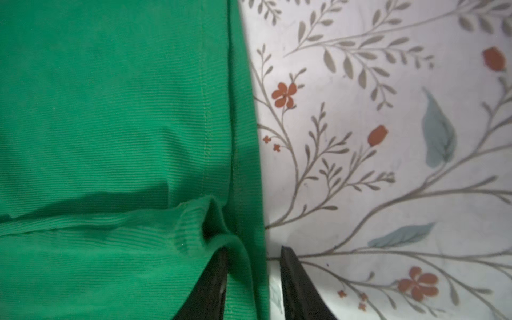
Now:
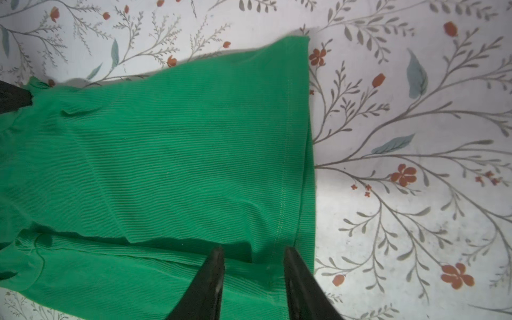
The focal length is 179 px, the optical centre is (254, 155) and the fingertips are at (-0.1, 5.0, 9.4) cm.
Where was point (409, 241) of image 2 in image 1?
out of view
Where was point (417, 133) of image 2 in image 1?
[439, 222]
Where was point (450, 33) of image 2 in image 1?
[492, 66]
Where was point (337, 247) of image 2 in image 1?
out of view
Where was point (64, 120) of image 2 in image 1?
out of view
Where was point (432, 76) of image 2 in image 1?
[463, 134]
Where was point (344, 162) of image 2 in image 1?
[326, 256]
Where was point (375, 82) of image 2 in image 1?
[372, 138]
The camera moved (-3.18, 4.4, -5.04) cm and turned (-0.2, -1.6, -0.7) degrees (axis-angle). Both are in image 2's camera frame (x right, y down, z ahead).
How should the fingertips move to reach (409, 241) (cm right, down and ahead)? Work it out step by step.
Match in image 1: out of view, so can't triangulate
Depth by eye: about 13.5 cm
Right of the camera: about 11.7 cm
Down from the camera: about 6.1 cm
From the fingertips = (right, down, depth) - fingertips = (11.7, 6.1, 13.5) - (-0.1, 5.0, 9.4) = (11.8, 1.1, 4.1) cm
Between the fingers? no
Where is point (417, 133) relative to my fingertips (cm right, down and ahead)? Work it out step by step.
Match in image 1: (439, 222)
Lens distortion: small
Corrected for the turn = (439, 222) rotated by (0.2, 1.6, 0.7) degrees = (449, 226)
Shift in y = 226 - 133 = 93 px
Pixels from centre = 226 - 155 = 71 px
Depth = (focal length * move down - pixels from centre * move ahead) / shift = (179 * 4.4 - 71 * (-5.04)) / 93 = (787.6 - (-357.84)) / 93 = 1145.44 / 93 = 12.3 cm
Right of the camera = (x - centre x) * depth / focal length = (417 - 254) * 12.3 / 179 = 11.2 cm
Down from the camera = (y - centre y) * depth / focal length = (133 - 155) * 12.3 / 179 = -1.5 cm
From the fingertips = (right, down, depth) - fingertips = (11.2, -1.5, 12.3) - (-0.1, 5.0, 9.4) = (11.3, -6.5, 2.9) cm
Between the fingers? no
